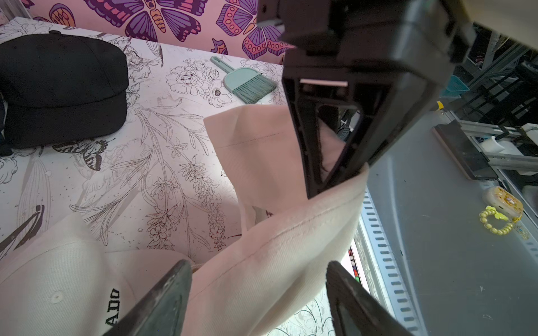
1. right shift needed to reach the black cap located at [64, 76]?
no
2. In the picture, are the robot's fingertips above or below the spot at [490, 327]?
above
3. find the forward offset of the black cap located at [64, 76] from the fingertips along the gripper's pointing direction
29.1 cm
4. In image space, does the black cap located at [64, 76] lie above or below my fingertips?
above
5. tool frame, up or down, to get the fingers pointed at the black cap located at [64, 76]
up
